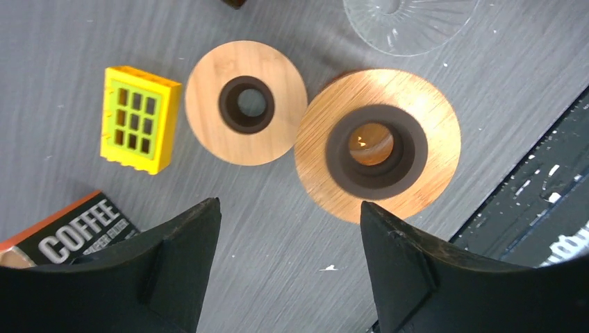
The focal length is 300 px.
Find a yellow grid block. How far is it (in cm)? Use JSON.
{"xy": [128, 75], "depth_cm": 28.9}
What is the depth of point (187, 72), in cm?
31.5
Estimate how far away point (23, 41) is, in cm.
31.8
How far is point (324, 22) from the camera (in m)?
0.288
